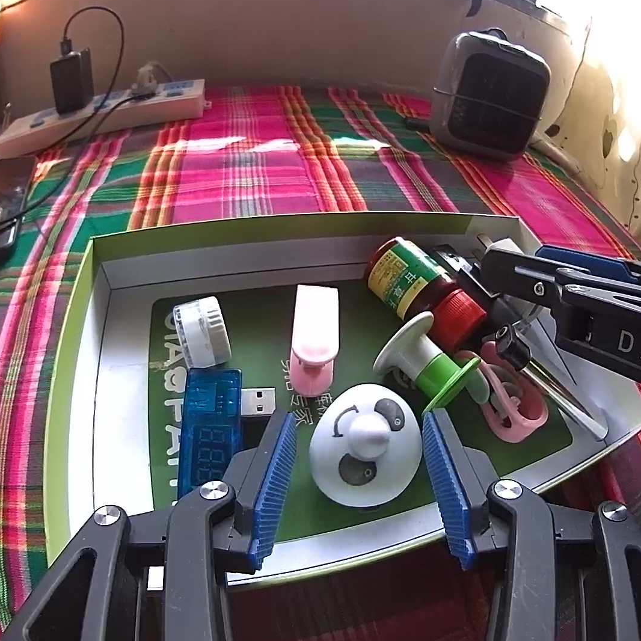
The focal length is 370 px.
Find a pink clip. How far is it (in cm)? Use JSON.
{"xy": [316, 342], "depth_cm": 13.5}
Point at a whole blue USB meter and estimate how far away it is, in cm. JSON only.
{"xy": [211, 426], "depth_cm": 11.6}
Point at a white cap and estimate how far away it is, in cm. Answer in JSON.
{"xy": [202, 330], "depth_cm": 12.8}
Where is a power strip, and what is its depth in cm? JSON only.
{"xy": [134, 113], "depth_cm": 27.4}
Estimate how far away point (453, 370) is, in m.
0.136
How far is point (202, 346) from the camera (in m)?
0.129
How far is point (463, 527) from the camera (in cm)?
6.8
